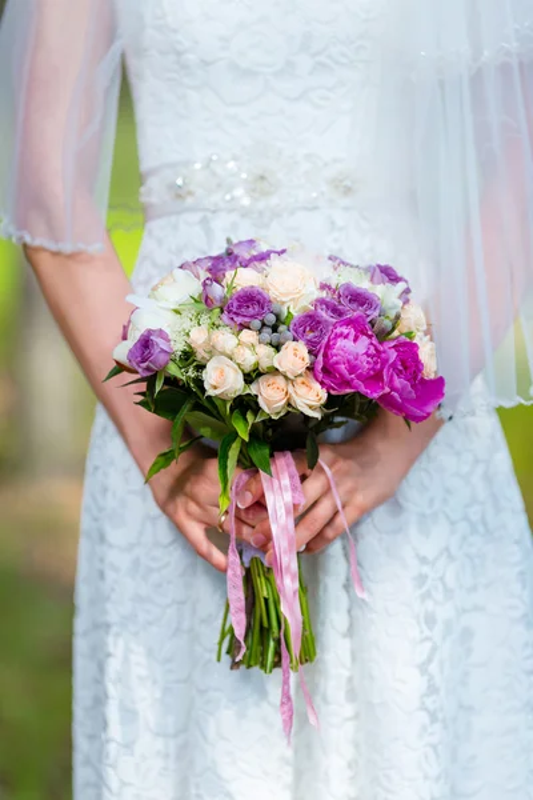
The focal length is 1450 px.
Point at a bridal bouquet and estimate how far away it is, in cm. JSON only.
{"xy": [264, 380], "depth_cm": 123.0}
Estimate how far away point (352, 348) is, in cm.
120.9
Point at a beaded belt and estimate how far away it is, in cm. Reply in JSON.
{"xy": [249, 186], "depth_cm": 143.1}
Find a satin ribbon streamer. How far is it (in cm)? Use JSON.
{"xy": [284, 570], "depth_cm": 130.1}
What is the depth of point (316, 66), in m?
1.43
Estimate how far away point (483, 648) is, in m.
1.43
